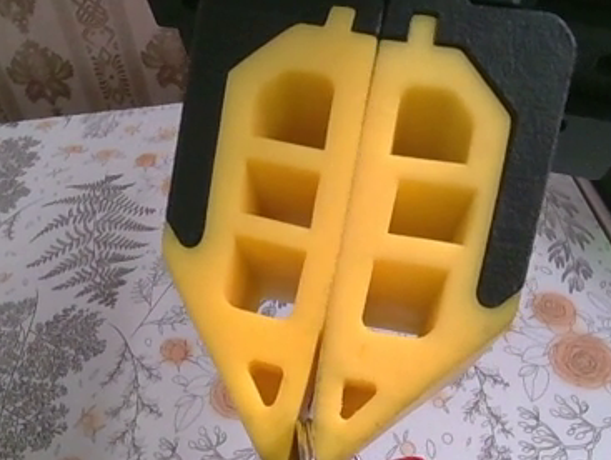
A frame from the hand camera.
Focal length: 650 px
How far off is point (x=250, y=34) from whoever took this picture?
approx. 9.3 cm

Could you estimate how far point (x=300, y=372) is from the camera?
approx. 9.0 cm

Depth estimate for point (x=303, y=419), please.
approx. 9.2 cm

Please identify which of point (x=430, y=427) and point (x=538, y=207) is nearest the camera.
point (x=538, y=207)

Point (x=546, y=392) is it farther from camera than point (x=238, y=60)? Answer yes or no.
yes

